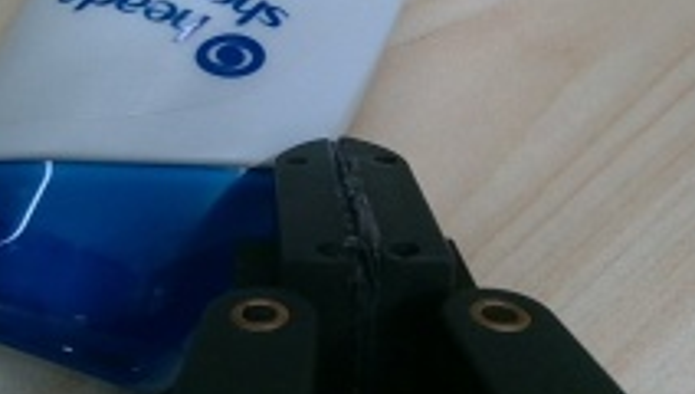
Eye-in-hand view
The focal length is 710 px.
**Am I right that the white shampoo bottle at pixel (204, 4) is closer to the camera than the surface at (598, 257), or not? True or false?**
True.

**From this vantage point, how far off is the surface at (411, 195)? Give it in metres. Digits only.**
0.092

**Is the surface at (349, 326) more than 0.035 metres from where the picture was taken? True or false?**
True.

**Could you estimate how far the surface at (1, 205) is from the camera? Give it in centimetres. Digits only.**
10.5

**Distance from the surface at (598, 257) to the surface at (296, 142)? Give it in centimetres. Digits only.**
6.7

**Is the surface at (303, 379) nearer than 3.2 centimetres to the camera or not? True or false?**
False.

